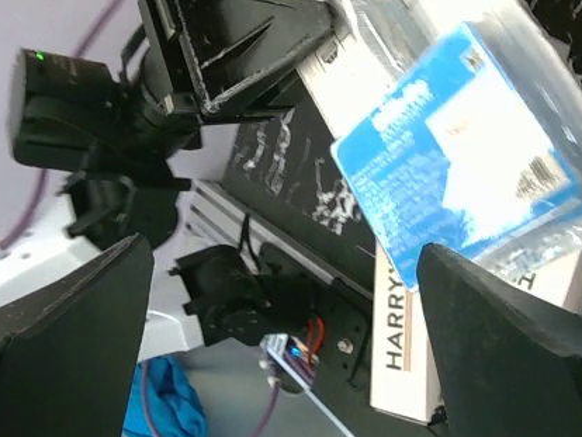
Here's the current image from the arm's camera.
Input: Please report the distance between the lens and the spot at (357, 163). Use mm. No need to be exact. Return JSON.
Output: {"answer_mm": 226}
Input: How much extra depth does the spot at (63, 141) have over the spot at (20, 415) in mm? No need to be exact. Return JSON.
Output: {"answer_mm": 264}
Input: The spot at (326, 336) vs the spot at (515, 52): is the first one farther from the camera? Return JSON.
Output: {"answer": true}
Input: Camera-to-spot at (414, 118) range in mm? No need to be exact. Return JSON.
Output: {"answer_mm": 201}
